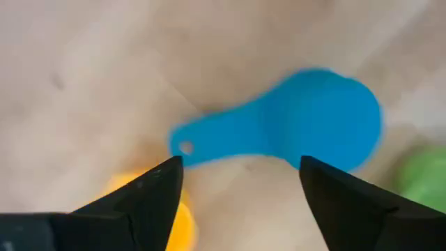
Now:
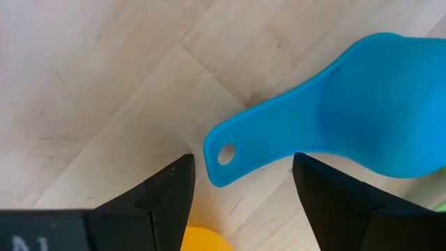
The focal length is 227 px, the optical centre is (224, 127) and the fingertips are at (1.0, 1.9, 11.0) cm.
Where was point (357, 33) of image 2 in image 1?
[293, 68]
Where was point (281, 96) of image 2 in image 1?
[232, 109]
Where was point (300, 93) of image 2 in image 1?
[244, 108]
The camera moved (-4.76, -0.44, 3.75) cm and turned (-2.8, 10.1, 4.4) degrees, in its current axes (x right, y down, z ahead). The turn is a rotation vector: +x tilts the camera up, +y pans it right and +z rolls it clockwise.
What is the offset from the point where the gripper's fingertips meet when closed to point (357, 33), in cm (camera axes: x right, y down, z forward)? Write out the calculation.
Same point in image 1: (293, 68)
Lens distortion: small
Corrected for the turn = (293, 68) rotated by (2.8, -10.1, -4.4) degrees = (247, 55)
Disparity in x = 247 - 357 = -110 px
Pixels from centre = 247 - 224 = 23 px
Depth = (focal length * move right - pixels from centre * move ahead) / disparity = (227 * (-4.76) - 23 * 3.75) / (-110) = (-1080.52 - 86.25) / (-110) = -1166.77 / (-110) = 10.6 cm
Right of the camera = (x - centre x) * depth / focal length = (357 - 224) * 10.6 / 227 = 6.2 cm
Down from the camera = (y - centre y) * depth / focal length = (33 - 127) * 10.6 / 227 = -4.4 cm
Offset = (right, down, depth) - fingertips = (6.2, -4.4, 10.6) - (1.0, 1.9, 11.0) = (5.2, -6.3, -0.4) cm
Between the fingers? no
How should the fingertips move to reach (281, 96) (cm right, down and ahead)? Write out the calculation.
Same point in image 1: (232, 109)
Lens distortion: small
Corrected for the turn = (232, 109) rotated by (2.8, -10.1, -4.4) degrees = (190, 99)
Disparity in x = 190 - 281 = -91 px
Pixels from centre = 190 - 224 = -34 px
Depth = (focal length * move right - pixels from centre * move ahead) / disparity = (227 * (-4.76) - (-34) * 3.75) / (-91) = (-1080.52 - (-127.5)) / (-91) = -953.02 / (-91) = 10.5 cm
Right of the camera = (x - centre x) * depth / focal length = (281 - 224) * 10.5 / 227 = 2.6 cm
Down from the camera = (y - centre y) * depth / focal length = (96 - 127) * 10.5 / 227 = -1.4 cm
Offset = (right, down, depth) - fingertips = (2.6, -1.4, 10.5) - (1.0, 1.9, 11.0) = (1.6, -3.3, -0.5) cm
Between the fingers? no
